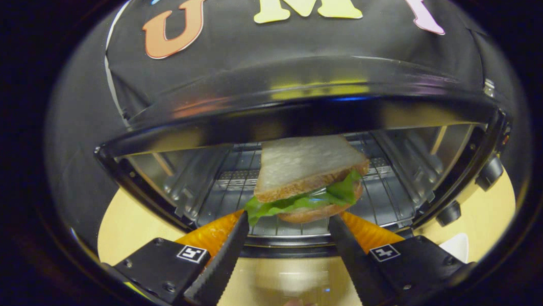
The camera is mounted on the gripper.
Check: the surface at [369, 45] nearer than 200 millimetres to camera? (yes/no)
no
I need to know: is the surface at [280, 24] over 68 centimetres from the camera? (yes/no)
no
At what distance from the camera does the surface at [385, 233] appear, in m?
About 0.084 metres.
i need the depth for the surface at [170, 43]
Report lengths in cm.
Roughly 38.7 centimetres.
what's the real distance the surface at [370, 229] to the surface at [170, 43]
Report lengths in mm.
Roughly 756 millimetres.
